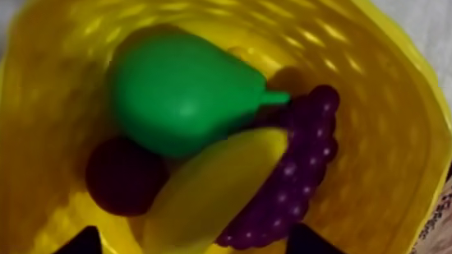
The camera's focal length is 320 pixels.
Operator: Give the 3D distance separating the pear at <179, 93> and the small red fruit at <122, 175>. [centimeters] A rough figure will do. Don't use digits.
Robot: Six centimetres.
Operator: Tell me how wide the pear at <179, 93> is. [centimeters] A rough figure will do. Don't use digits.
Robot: Seven centimetres.
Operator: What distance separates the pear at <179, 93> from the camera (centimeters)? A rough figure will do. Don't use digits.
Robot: Fifteen centimetres.
